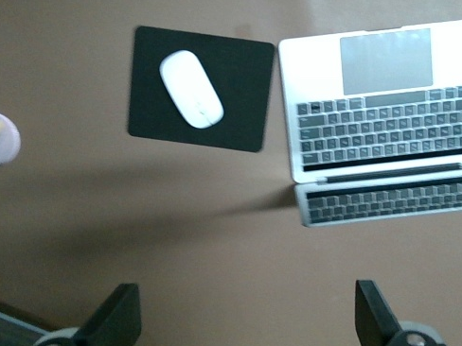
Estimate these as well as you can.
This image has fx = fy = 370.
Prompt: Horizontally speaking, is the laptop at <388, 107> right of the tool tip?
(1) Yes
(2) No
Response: (1) Yes

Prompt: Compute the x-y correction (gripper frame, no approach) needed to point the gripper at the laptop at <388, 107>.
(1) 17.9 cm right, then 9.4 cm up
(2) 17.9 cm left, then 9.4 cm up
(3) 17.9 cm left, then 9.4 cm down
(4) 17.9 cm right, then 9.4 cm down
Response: (1) 17.9 cm right, then 9.4 cm up

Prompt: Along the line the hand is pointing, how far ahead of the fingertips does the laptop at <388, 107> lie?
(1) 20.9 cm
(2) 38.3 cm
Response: (2) 38.3 cm

